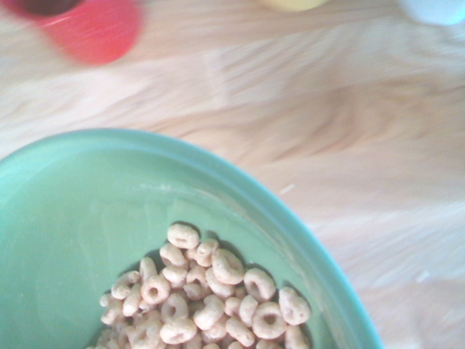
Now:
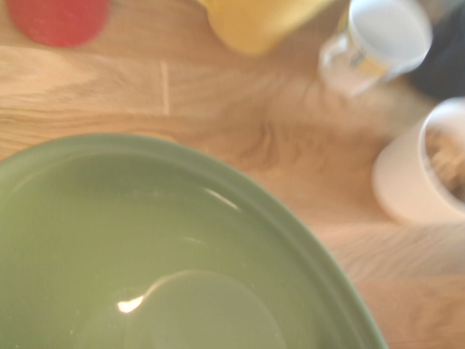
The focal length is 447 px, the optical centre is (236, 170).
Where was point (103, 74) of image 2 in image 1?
[152, 79]
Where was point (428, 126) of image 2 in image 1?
out of view
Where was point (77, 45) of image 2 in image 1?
[123, 55]
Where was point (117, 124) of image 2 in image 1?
[172, 129]
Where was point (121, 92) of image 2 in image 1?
[172, 94]
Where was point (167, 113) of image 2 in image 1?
[224, 104]
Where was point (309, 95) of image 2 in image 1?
[395, 40]
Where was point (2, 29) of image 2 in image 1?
[55, 58]
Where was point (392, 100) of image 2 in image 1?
out of view
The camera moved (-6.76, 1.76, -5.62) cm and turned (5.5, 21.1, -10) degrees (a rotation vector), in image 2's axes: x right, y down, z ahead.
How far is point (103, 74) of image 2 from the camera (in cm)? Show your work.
In image 1: (152, 79)
Lens distortion: small
Corrected for the turn = (152, 79) rotated by (-5.5, -21.1, 10) degrees = (-19, 83)
Shift in x = -19 − 103 = -122 px
Pixels from centre = -19 − 236 = -255 px
Depth = (focal length × move right − pixels from centre × move ahead) / shift = (447 × (-6.76) − (-255) × (-5.62)) / (-122) = (-3021.72 − 1433.1) / (-122) = -4454.82 / (-122) = 36.5 cm
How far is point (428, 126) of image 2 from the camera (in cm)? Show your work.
In image 1: out of view, so can't triangulate
Depth by eye ≈ 37.4 cm
